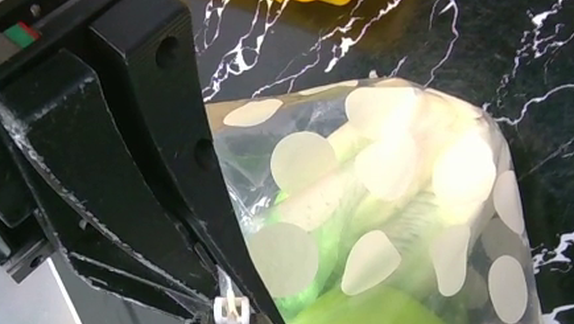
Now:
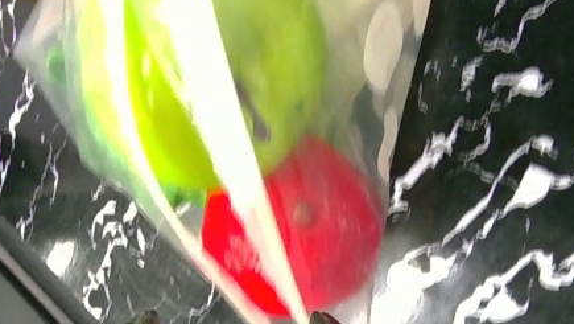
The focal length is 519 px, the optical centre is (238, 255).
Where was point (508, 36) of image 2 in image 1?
out of view
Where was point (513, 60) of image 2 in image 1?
out of view
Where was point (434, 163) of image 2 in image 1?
out of view
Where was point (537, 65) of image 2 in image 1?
out of view
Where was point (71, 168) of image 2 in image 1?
hidden
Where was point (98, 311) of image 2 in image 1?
hidden
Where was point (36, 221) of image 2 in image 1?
hidden
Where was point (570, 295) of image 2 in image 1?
out of view
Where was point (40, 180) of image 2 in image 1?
hidden
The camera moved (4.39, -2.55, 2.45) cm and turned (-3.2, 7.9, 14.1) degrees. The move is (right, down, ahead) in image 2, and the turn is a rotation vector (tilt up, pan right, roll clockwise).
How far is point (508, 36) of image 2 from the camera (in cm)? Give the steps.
In image 1: out of view, so can't triangulate
Depth ≈ 23.8 cm
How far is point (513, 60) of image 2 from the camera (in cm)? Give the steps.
In image 1: out of view, so can't triangulate
Depth ≈ 23.9 cm
